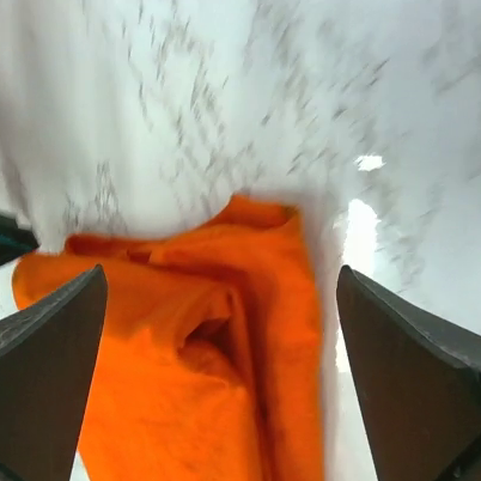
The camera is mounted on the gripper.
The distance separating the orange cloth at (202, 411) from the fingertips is 11 centimeters.
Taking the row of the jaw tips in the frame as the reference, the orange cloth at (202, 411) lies below it.
